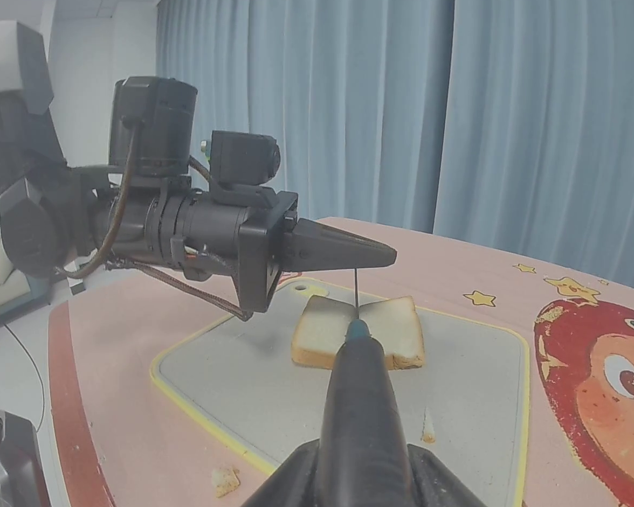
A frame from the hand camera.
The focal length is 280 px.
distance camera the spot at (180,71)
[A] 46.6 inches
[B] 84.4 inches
B
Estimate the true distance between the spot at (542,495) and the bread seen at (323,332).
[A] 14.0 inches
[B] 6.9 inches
B
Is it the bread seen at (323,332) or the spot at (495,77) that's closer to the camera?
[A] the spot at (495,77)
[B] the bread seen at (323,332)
B
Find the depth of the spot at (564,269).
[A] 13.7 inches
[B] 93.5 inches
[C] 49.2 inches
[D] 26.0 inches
A
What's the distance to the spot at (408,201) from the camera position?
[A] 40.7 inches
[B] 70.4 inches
A
